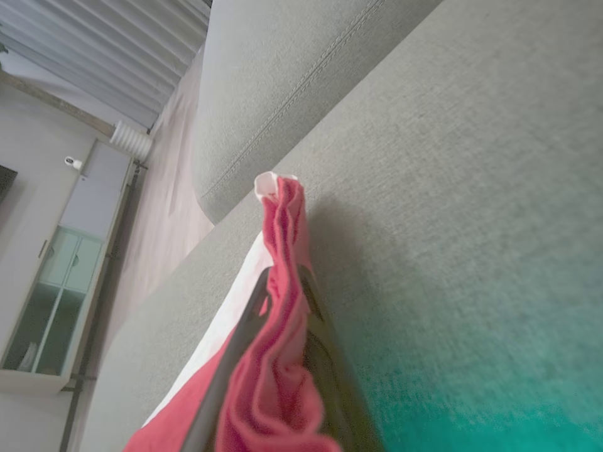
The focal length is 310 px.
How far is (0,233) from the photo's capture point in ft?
6.55

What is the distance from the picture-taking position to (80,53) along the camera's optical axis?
308.1 centimetres

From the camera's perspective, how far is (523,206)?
0.09m

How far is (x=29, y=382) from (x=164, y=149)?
1929 millimetres

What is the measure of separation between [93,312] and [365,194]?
94.57 inches

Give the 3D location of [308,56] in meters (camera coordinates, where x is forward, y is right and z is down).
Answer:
(0.354, 0.007, -0.185)

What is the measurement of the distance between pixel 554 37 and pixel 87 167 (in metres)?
2.99

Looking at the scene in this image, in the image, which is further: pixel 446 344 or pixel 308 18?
pixel 308 18

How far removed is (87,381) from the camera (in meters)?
1.73

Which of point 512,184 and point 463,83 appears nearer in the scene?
point 512,184

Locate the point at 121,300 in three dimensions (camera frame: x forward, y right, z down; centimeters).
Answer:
(190.4, -117.0, 48.2)

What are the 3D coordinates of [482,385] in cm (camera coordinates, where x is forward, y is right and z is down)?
(8.1, 4.8, 4.3)

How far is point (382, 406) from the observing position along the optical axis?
0.10 metres

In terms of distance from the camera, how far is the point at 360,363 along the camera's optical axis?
4.32 inches

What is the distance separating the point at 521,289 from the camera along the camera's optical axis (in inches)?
3.34

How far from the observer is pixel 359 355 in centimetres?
11.1

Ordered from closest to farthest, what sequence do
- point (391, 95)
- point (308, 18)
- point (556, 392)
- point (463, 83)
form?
point (556, 392), point (463, 83), point (391, 95), point (308, 18)

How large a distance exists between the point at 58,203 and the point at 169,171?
1083 mm

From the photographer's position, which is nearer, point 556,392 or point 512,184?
point 556,392

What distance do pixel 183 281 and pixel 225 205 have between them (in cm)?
18.6

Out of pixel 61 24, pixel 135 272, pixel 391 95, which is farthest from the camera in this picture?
pixel 61 24

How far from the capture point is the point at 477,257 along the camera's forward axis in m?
0.10

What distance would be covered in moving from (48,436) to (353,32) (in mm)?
2443
